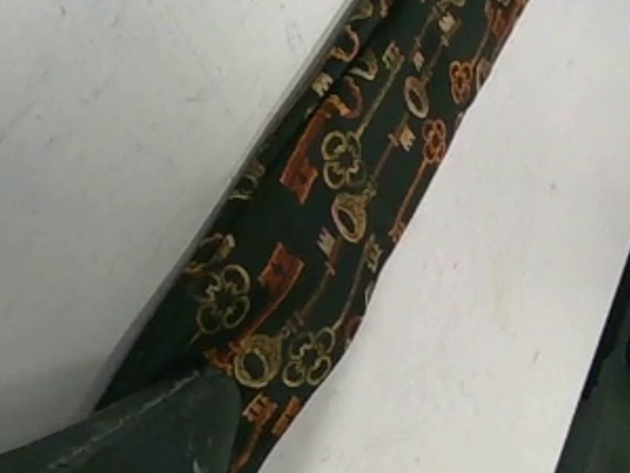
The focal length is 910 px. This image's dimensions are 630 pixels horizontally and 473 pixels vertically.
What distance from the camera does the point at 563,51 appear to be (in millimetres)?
295

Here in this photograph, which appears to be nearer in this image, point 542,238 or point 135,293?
point 135,293

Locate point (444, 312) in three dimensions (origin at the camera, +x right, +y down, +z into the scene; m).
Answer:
(0.035, 0.020, 0.240)

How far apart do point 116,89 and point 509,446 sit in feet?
0.632

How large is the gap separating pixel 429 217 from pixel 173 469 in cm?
11.5

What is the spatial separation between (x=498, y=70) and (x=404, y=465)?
0.366 feet

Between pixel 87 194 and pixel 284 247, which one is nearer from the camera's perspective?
pixel 87 194

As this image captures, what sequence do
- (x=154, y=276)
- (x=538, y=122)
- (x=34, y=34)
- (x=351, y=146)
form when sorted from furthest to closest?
(x=538, y=122) → (x=351, y=146) → (x=154, y=276) → (x=34, y=34)

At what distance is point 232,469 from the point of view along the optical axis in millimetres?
166

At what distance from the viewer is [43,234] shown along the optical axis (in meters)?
0.135

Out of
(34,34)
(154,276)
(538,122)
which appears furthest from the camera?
(538,122)

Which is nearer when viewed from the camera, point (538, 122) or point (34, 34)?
point (34, 34)

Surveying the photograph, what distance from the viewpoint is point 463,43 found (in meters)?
0.223

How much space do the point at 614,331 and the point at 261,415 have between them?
0.839 feet

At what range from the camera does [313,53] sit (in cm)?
18.2

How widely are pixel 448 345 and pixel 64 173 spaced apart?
134mm

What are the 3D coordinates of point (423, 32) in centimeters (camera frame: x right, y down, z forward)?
(2.5, -4.6, 20.8)

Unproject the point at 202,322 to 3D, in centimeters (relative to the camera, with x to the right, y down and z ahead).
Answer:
(-1.8, 1.5, 15.9)

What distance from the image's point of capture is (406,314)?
0.733ft

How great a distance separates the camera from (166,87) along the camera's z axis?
5.97 inches

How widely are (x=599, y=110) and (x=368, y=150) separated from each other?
170 mm

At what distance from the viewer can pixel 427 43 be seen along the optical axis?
209mm

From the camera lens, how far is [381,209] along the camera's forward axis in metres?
0.200
